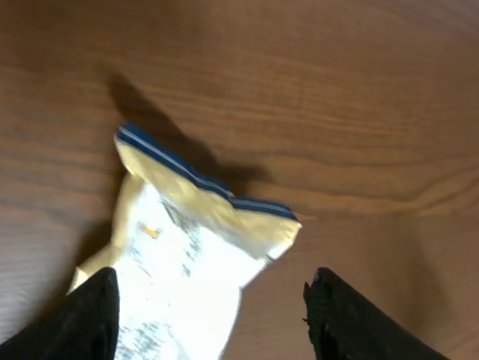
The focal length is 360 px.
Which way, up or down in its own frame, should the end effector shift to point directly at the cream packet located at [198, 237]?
down
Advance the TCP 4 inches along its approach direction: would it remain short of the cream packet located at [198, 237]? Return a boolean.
false
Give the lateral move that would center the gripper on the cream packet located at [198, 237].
left by 0.2 inches
